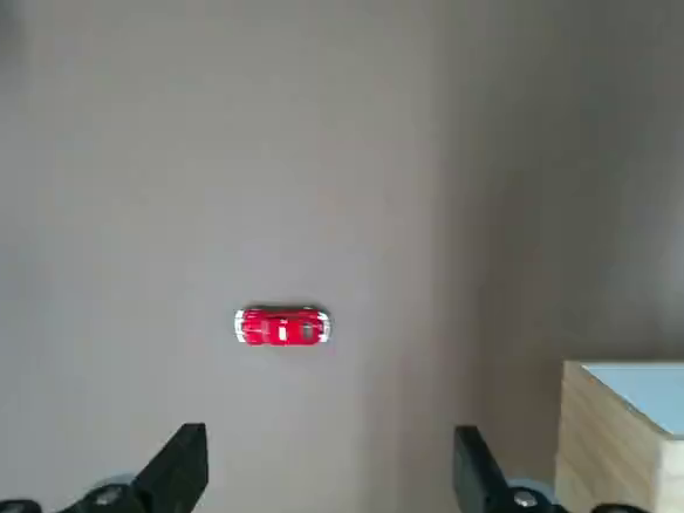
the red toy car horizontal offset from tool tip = 10 cm to the left
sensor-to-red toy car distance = 57 cm
